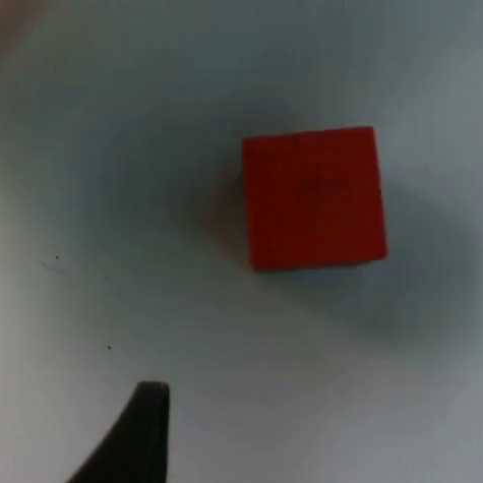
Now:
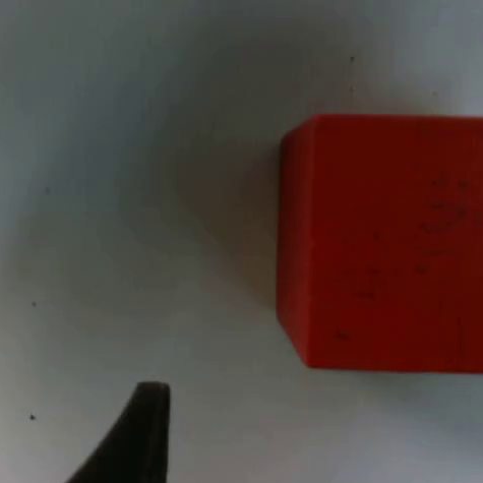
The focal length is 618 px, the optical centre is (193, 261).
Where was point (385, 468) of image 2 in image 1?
[327, 358]
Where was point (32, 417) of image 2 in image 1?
[108, 347]
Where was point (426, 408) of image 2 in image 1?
[346, 318]
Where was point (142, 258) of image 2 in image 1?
[168, 246]
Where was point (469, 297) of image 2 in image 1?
[325, 220]
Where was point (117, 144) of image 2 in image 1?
[148, 184]
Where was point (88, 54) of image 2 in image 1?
[129, 138]
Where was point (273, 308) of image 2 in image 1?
[246, 267]
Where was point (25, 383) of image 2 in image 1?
[106, 327]
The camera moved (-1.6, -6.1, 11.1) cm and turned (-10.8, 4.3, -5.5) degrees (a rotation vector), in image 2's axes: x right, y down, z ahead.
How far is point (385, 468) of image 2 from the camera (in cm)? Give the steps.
Match in image 1: (327, 358)
Lens distortion: small
Without the rotation = (327, 358) rotated by (10.8, -4.3, 5.5) degrees = (274, 250)
Parallax in y = 250 − 468 = -218 px
Pixels from centre = 250 − 261 = -11 px
Depth = (focal length × move down − pixels from centre × move ahead) / parallax = (618 × (-6.1) − (-11) × 11.1) / (-218) = (-3769.8 − (-122.1)) / (-218) = -3647.7 / (-218) = 16.7 cm
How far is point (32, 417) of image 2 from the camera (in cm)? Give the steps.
Match in image 1: (108, 347)
Lens distortion: small
Without the rotation = (108, 347) rotated by (10.8, -4.3, 5.5) degrees = (59, 220)
Parallax in y = 220 − 417 = -197 px
Pixels from centre = 220 − 261 = -41 px
Depth = (focal length × move down − pixels from centre × move ahead) / parallax = (618 × (-6.1) − (-41) × 11.1) / (-197) = (-3769.8 − (-455.1)) / (-197) = -3314.7 / (-197) = 16.8 cm
